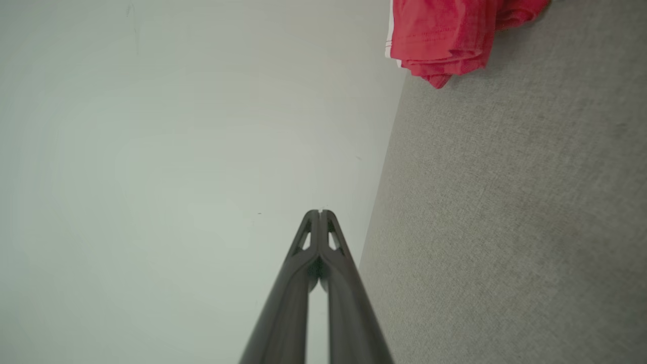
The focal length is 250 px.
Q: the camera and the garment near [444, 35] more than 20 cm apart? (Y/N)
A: N
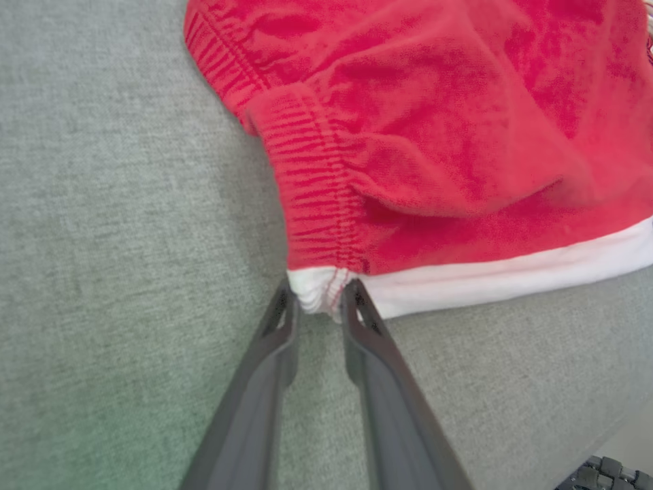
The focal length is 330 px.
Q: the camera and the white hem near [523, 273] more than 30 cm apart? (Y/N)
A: N
